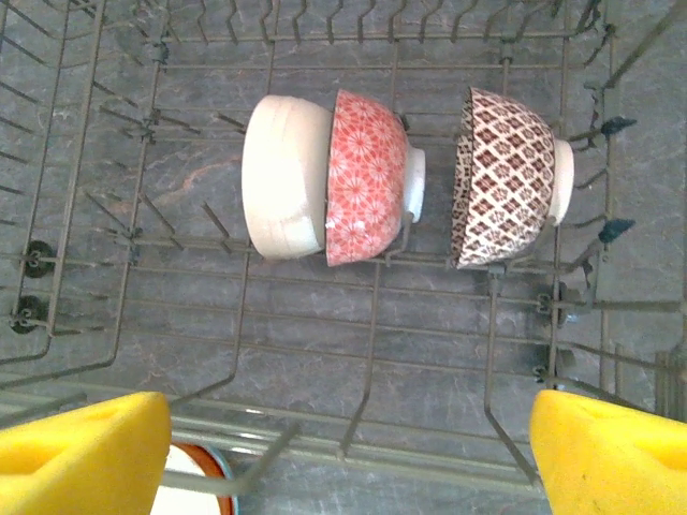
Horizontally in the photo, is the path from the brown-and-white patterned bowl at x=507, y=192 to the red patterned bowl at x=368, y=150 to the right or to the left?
left
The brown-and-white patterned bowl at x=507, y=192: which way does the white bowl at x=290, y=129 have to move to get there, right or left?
right
